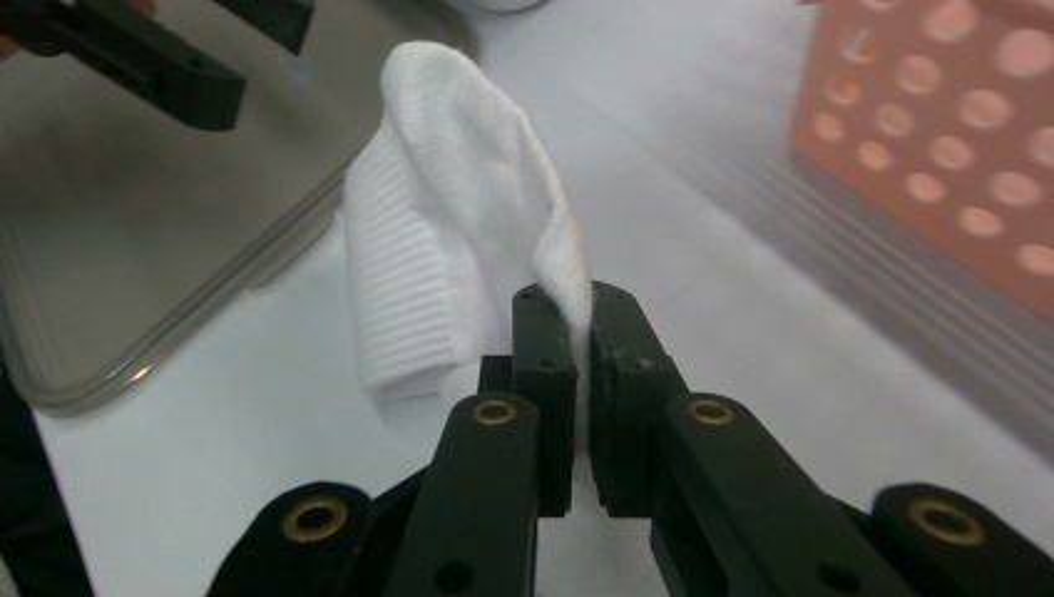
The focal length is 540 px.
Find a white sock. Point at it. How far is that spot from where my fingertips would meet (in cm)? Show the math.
Where the fingertips would meet: at (568, 329), depth ≈ 11.2 cm
White sock: at (463, 227), depth ≈ 13.4 cm
Ahead = object depth - fingertip depth = 13.4 - 11.2 = 2.2 cm
Right of the fingertips ≈ -2.4 cm
Down from the fingertips ≈ -2.4 cm
Straight-line distance = √(ahead² + right² + down²) = √(2.2² + (-2.4)² + (-2.4)²) = 4.0 cm
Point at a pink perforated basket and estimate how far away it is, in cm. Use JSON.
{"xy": [923, 118], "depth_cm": 12.6}
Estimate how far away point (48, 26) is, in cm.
13.3
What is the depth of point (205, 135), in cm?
24.8
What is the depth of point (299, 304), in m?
0.201
